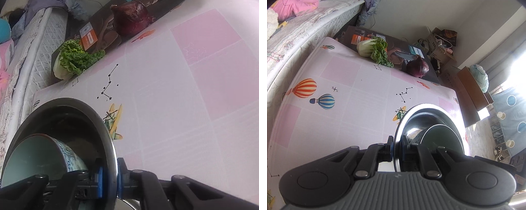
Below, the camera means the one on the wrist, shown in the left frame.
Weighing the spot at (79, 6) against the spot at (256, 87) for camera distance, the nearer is the spot at (256, 87).
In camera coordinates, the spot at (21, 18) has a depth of 1101 mm.
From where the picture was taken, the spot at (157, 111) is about 273 mm away.
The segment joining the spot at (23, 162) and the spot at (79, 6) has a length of 1482 mm.
